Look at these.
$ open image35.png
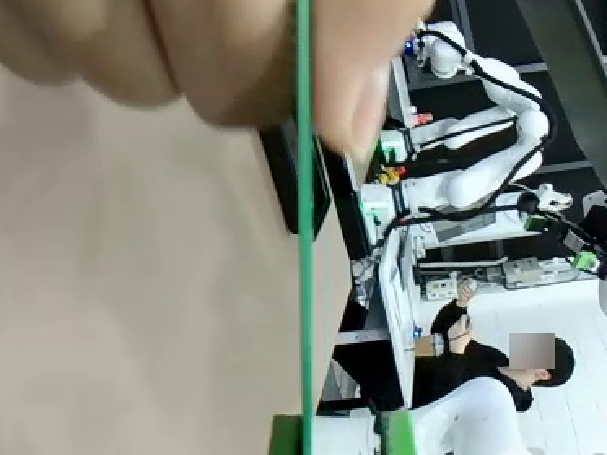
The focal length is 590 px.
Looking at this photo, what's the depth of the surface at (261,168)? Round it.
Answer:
66 centimeters
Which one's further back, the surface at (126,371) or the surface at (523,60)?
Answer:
the surface at (523,60)
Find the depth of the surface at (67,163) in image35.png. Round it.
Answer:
33 centimeters
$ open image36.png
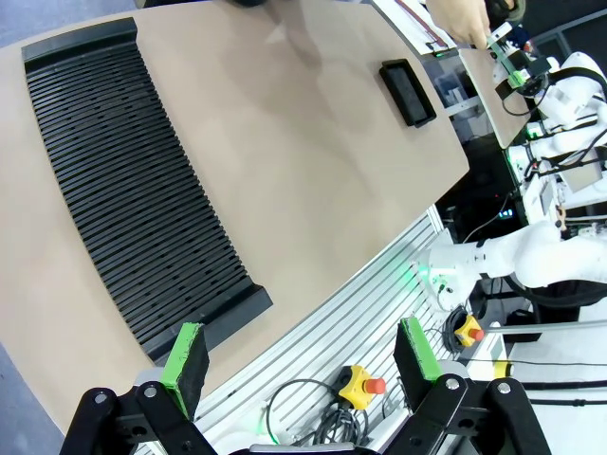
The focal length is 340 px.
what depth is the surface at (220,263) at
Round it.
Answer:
46 centimeters
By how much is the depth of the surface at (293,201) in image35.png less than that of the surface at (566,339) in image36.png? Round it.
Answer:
162 centimeters
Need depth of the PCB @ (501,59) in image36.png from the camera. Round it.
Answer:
52 centimeters
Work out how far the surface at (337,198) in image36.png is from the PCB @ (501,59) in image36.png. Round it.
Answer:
43 centimeters
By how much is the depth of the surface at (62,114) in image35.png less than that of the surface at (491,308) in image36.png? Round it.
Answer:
242 centimeters
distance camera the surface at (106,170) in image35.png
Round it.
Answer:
37 centimeters
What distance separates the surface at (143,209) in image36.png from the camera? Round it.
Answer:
41 centimeters
